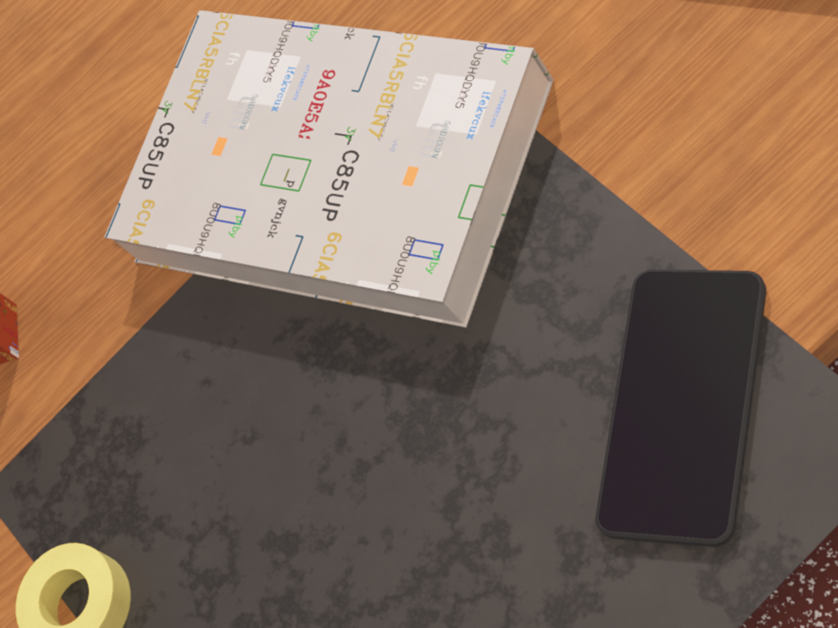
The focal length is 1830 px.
**Question:** Give me the depth of the phone seen at (x=682, y=407). [cm]
**Answer:** 91.6 cm

**Question:** Give me the depth of the book seen at (x=335, y=162). [cm]
**Answer:** 102.5 cm

**Question:** Give me the depth of the spot at pixel (x=449, y=218). [cm]
**Answer:** 98.1 cm

**Question:** Give me the depth of the spot at pixel (x=495, y=212). [cm]
**Answer:** 100.3 cm

**Question:** Give me the depth of the spot at pixel (x=335, y=126). [cm]
**Answer:** 103.5 cm

